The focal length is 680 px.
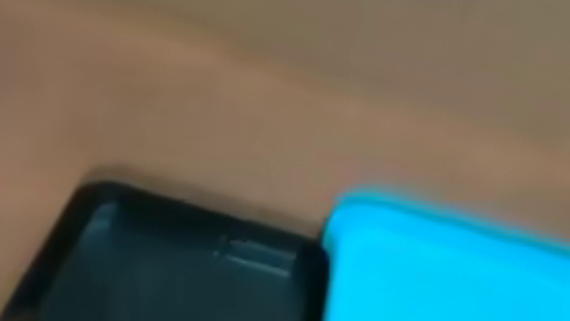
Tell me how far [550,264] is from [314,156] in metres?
0.241

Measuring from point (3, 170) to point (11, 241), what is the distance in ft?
0.226

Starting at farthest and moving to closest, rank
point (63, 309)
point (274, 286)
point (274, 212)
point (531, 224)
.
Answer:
point (531, 224), point (274, 212), point (274, 286), point (63, 309)

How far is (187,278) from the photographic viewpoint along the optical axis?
1.637ft

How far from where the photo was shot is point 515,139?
757mm

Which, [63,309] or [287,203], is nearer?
[63,309]

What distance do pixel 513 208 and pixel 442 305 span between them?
170 millimetres

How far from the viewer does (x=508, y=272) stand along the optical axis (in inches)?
23.27

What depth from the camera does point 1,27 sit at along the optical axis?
65.9 cm

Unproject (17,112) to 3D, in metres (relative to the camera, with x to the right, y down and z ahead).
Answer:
(-0.215, -0.040, 0.583)

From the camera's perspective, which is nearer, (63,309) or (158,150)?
(63,309)

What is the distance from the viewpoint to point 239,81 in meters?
0.695

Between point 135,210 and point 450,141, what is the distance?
14.06 inches

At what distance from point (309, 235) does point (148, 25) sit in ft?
0.995

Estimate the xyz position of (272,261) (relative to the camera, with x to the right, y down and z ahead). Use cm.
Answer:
(-0.7, 7.6, 52.1)

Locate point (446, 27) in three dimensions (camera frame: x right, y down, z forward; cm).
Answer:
(16.9, -13.8, 68.2)

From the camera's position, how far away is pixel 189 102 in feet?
2.132

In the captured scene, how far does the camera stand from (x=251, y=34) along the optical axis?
28.19 inches

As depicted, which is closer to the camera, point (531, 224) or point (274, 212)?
point (274, 212)

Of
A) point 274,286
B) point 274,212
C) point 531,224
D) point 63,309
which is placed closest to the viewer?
point 63,309

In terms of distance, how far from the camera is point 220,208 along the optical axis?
0.561 meters

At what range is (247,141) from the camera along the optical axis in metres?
0.631

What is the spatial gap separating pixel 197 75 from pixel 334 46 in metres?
0.146
